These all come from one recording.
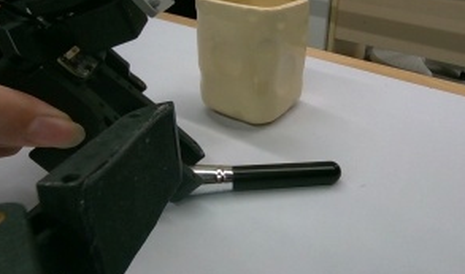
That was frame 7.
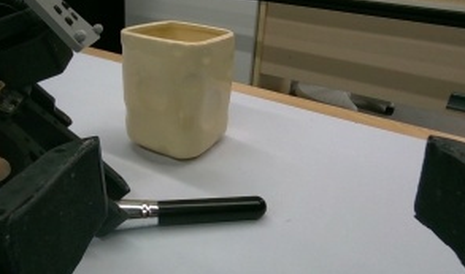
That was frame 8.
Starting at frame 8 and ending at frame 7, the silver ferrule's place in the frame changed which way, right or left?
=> right
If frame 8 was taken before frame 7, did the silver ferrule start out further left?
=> yes
